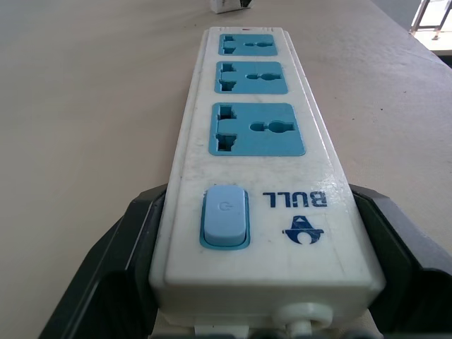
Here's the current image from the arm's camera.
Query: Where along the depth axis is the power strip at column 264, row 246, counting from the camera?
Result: ~70 mm
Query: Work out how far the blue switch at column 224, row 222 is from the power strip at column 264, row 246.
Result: ~12 mm
